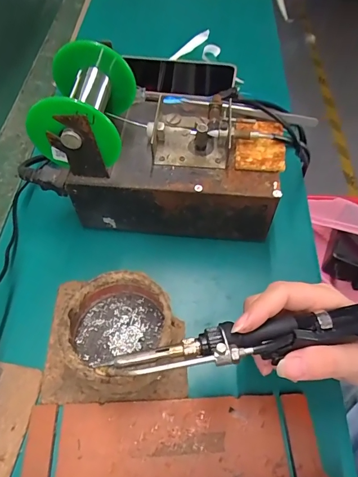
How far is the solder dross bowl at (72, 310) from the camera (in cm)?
27.9
